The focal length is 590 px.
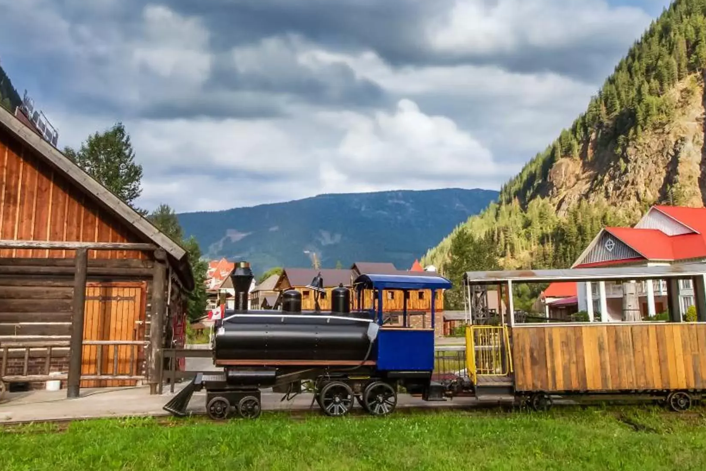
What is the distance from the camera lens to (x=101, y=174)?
177ft

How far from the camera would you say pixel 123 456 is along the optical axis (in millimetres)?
8681

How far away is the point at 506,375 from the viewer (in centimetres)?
1382

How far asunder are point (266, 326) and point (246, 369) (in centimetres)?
102

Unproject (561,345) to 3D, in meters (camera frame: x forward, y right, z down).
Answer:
(13.64, 4.76, 2.52)

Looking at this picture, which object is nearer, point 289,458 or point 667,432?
point 289,458

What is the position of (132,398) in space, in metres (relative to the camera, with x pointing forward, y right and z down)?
(14.69, -5.51, 4.08)

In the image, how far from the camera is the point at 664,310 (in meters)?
48.8

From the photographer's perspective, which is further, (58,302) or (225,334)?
(58,302)

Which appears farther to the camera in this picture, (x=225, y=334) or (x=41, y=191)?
(x=41, y=191)

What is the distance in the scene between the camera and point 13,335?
16.6 m

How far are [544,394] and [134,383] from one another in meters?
11.5

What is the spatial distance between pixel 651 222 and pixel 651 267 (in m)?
53.4

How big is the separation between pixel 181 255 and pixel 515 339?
962 centimetres

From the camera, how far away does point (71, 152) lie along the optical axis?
54.2 meters

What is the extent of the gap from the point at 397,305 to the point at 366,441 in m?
4.28

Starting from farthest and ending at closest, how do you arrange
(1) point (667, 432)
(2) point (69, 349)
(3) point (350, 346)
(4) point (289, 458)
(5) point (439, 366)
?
(5) point (439, 366), (2) point (69, 349), (3) point (350, 346), (1) point (667, 432), (4) point (289, 458)

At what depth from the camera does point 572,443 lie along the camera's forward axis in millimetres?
9681

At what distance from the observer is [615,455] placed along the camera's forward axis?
28.8 ft

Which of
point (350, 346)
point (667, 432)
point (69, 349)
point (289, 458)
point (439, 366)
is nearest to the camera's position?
point (289, 458)

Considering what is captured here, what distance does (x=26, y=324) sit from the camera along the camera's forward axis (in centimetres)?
1680

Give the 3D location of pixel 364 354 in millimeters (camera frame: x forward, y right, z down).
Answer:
(13064, 240, 2629)

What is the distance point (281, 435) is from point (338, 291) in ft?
13.5
